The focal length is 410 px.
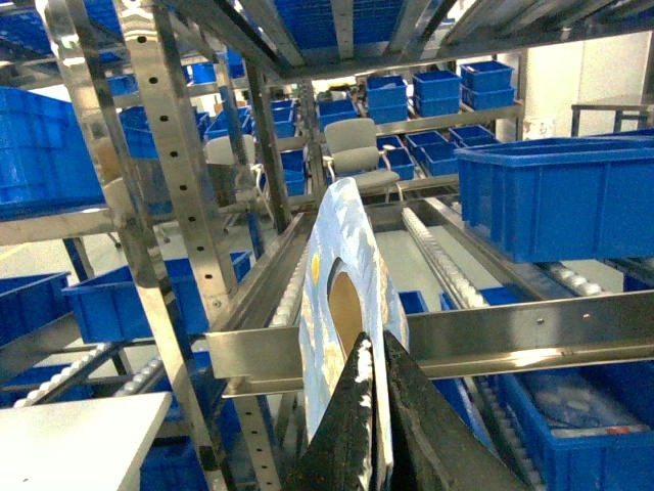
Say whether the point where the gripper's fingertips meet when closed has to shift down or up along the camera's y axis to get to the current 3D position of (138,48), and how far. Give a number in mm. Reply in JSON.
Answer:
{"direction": "up", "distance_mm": 293}

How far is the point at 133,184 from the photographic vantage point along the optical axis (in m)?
0.603

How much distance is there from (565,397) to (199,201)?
3.576 feet

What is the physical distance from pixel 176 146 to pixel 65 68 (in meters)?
0.162

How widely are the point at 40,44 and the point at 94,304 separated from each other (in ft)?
2.219

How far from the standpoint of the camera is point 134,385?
0.910 metres

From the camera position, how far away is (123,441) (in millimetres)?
645

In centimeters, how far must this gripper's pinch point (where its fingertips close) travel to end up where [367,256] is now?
2.6

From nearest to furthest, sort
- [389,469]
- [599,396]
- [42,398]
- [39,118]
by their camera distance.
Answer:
[389,469], [39,118], [42,398], [599,396]

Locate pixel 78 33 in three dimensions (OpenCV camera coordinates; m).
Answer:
(-0.331, -0.280, 0.518)

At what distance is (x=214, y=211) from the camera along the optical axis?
25.74 inches

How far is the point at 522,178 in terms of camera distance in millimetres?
631

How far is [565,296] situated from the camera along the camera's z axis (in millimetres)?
610

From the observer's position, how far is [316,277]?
16.9 centimetres

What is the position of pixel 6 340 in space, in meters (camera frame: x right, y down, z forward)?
(-0.980, 0.259, 1.199)

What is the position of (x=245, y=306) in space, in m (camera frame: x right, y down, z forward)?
(-0.152, 0.088, 0.677)

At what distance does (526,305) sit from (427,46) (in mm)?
925

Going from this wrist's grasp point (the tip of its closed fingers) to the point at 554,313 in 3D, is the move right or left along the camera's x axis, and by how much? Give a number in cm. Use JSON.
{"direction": "right", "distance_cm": 27.6}

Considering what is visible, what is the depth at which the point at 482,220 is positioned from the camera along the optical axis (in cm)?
82.9

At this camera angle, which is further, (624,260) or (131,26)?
(624,260)

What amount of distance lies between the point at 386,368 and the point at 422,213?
1318 mm

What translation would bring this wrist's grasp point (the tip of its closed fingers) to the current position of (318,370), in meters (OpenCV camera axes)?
(-0.017, 0.027, 0.072)

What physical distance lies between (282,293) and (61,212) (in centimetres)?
39.1

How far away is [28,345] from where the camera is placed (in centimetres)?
117.1

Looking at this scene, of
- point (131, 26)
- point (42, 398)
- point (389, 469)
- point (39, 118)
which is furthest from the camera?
point (42, 398)

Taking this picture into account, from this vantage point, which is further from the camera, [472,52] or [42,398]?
[472,52]

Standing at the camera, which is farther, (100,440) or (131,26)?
(100,440)
